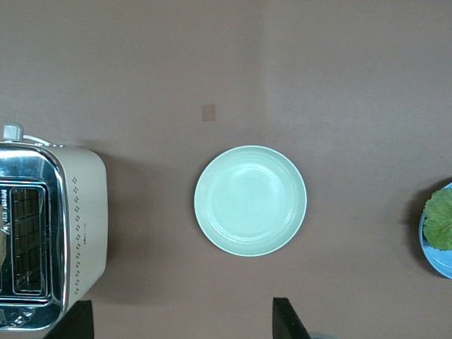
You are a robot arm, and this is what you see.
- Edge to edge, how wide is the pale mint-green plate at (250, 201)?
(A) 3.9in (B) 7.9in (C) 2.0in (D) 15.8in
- (B) 7.9in
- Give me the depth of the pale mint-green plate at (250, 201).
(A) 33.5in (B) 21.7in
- (B) 21.7in
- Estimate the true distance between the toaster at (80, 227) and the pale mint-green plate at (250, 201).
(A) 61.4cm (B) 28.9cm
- (B) 28.9cm
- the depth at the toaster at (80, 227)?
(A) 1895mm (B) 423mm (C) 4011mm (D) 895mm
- (B) 423mm
